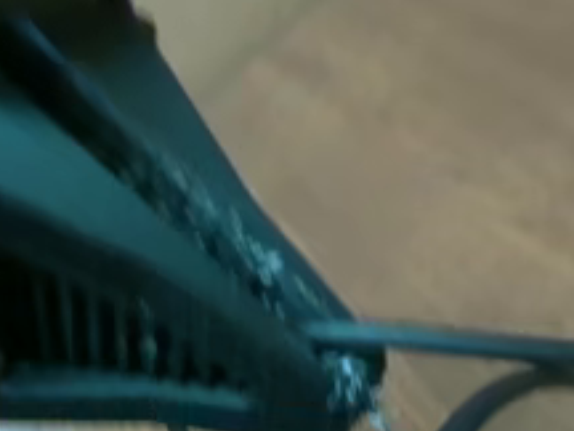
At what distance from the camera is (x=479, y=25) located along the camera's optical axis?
717mm

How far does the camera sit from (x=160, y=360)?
0.14 m

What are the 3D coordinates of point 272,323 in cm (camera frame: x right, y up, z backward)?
(-0.2, -1.6, -12.6)

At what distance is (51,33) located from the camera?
0.469 feet

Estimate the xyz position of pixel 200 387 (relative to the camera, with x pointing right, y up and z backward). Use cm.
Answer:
(-1.3, -2.7, -13.9)

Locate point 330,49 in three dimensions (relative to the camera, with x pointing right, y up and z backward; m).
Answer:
(0.044, 0.152, -0.808)

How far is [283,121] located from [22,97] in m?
0.65

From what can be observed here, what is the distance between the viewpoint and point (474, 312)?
1.765 ft

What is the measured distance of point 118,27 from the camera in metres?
0.15

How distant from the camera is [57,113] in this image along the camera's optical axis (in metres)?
0.14

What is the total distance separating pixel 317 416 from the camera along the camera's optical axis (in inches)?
5.05

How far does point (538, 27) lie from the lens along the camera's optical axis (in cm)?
67.6

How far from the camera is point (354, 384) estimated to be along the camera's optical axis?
0.13 meters
